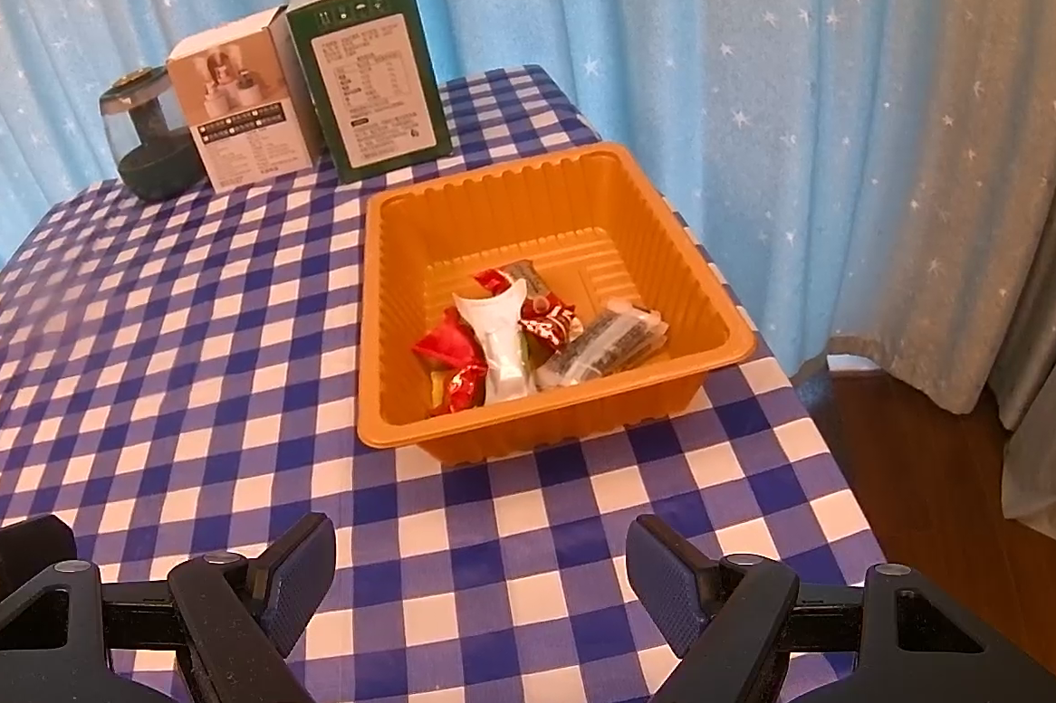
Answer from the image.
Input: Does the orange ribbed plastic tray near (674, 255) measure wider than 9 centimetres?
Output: Yes.
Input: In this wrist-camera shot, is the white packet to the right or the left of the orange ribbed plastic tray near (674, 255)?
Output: left
